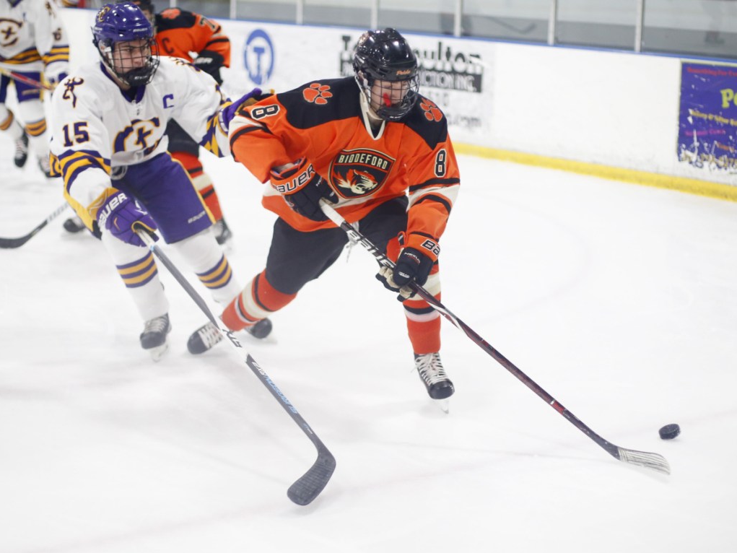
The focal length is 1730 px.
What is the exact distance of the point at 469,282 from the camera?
756 cm

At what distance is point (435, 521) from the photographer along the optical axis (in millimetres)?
4074

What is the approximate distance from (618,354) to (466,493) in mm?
1866

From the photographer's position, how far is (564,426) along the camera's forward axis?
502 centimetres

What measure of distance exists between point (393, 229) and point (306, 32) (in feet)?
29.1

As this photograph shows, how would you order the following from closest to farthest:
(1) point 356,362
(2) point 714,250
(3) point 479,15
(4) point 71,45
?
1. (1) point 356,362
2. (2) point 714,250
3. (3) point 479,15
4. (4) point 71,45

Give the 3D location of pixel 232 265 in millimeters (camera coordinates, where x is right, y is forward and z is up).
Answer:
(-633, 8055, 52)

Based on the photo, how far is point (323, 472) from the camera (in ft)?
14.2

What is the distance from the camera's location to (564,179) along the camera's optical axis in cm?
1106

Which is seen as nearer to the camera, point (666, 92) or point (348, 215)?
point (348, 215)

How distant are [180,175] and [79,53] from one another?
37.6 feet

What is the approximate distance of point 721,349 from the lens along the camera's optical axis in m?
6.09

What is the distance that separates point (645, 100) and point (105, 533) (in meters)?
6.94

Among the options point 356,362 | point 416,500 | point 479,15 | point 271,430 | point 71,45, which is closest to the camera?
point 416,500

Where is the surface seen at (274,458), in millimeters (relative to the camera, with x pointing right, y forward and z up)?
(-256, 4715, -498)

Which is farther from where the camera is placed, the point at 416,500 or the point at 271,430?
the point at 271,430

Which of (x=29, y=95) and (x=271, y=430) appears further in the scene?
(x=29, y=95)

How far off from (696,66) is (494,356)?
213 inches

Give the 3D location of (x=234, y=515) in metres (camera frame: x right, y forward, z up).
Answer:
(-0.32, 4.12, -0.57)

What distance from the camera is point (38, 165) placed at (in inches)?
442

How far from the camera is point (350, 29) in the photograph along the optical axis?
1323 cm

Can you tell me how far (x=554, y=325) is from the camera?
6.60 metres

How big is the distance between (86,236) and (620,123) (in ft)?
11.6
